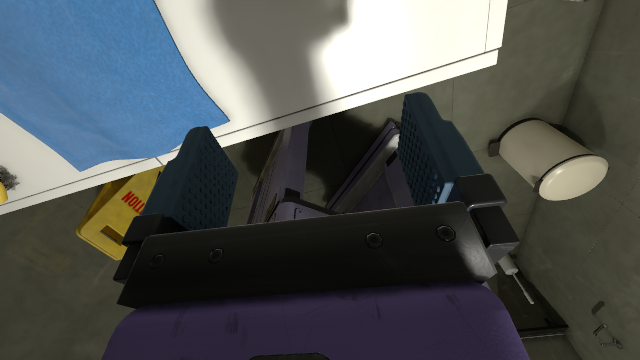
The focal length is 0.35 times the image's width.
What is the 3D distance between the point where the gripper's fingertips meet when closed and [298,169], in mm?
506

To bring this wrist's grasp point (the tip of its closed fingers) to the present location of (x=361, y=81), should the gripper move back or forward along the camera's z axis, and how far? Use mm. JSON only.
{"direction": "forward", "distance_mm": 178}

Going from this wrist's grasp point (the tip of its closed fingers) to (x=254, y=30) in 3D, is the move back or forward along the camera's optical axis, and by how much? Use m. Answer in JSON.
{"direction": "forward", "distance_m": 0.142}

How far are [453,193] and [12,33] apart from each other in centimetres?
46.6

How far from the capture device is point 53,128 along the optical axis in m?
0.35

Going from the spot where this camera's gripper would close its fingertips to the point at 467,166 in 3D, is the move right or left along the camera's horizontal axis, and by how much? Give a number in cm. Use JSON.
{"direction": "right", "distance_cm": 5.4}

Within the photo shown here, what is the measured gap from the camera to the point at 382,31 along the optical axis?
0.27 m

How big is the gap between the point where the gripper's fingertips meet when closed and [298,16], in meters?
0.21

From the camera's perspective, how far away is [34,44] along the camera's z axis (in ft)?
0.92

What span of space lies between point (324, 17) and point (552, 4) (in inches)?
48.94

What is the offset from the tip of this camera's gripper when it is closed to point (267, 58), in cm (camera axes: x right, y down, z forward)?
(-5.7, -12.4, 16.1)

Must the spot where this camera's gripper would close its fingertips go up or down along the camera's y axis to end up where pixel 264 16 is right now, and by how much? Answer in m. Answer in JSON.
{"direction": "up", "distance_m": 0.156}

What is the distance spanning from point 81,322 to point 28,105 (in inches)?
43.74

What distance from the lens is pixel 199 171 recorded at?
108 mm

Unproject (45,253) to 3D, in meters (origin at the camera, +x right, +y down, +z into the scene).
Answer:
(-1.057, 0.283, 0.931)

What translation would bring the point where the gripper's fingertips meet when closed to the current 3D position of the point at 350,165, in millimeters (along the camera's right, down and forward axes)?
(188, -65, 1316)

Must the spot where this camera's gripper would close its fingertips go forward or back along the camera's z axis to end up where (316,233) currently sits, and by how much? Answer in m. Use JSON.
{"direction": "back", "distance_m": 0.063}

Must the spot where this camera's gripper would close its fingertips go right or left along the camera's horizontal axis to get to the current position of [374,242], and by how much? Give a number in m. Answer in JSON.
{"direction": "right", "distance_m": 0.020}

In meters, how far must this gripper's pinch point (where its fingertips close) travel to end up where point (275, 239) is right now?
0.07

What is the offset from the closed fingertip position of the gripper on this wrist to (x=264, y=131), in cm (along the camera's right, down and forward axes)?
(-7.6, -4.9, 22.5)
